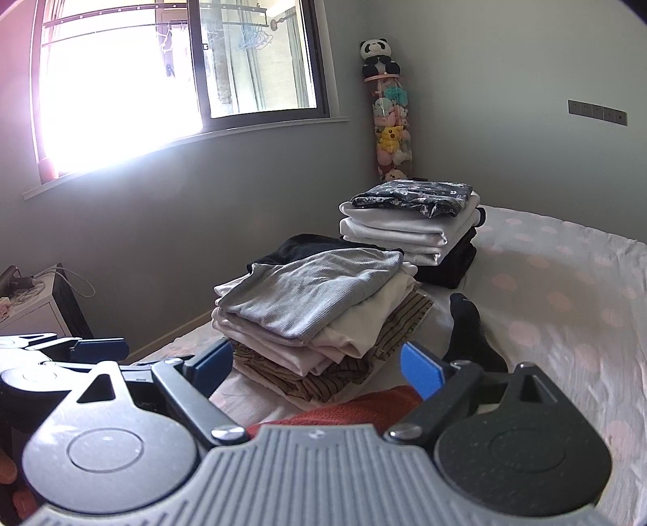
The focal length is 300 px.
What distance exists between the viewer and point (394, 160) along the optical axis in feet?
6.695

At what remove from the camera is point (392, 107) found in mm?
1850

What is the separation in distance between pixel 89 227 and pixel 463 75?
2290 millimetres

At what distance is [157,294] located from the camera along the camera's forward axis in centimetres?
127.3

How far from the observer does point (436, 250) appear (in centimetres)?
56.1

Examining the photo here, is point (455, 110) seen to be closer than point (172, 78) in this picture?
No

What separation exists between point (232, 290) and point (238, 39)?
5.434 feet

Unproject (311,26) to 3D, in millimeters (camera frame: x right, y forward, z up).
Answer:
(-51, 1547, 1657)

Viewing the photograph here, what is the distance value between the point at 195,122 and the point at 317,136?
2.471 ft

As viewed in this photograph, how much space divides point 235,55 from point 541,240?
1732 millimetres

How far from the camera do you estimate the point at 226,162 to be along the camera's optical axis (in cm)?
136.3

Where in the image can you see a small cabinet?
(32, 308)

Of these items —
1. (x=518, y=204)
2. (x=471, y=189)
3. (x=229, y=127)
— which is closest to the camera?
(x=471, y=189)

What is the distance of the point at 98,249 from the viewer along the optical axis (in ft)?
3.364

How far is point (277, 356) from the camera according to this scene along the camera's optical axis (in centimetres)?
39.6

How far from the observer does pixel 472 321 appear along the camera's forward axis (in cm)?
48.1

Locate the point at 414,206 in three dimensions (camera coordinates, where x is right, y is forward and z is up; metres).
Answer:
(0.187, 0.565, 0.128)

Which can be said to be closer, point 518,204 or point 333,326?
point 333,326
